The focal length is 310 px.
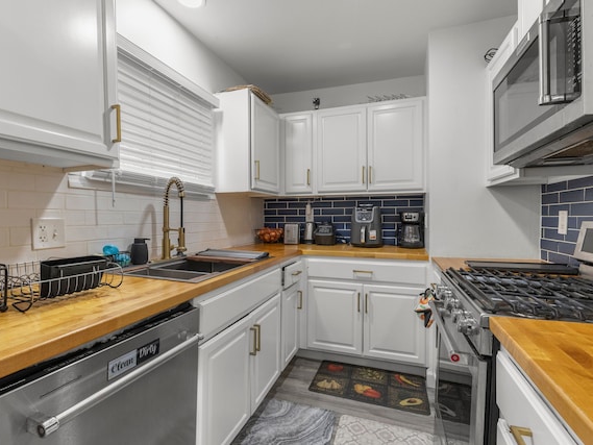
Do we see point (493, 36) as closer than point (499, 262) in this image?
No

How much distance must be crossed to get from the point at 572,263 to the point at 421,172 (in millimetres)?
1157

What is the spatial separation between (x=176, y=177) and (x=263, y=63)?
1366mm

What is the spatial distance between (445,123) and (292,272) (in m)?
1.48

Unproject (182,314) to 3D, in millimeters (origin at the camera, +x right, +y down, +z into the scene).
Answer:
(-407, 328, 1102)

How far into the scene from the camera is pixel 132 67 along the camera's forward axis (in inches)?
64.5

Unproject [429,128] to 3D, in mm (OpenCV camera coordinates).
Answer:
(930, -655, 2174)

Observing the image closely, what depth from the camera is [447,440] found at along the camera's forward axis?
1.23 metres

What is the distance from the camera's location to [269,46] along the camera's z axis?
2334mm

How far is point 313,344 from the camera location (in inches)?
95.6

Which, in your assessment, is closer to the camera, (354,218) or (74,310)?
(74,310)

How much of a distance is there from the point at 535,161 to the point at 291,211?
2.16 metres

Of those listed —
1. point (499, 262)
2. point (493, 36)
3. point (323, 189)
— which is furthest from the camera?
point (323, 189)

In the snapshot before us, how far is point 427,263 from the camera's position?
7.09 feet

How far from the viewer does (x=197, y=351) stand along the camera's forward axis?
118 cm

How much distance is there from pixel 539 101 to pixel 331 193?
192 centimetres

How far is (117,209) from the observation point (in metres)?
1.59

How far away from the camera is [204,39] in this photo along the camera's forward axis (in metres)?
2.22

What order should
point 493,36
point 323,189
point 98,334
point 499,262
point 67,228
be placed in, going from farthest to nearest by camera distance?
point 323,189 > point 493,36 > point 499,262 > point 67,228 > point 98,334

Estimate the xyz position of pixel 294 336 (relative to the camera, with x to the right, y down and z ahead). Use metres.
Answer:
(-0.02, 0.86, 2.36)

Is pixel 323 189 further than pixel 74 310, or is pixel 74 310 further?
pixel 323 189

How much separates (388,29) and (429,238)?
148 cm

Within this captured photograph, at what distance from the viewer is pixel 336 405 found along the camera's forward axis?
6.24ft
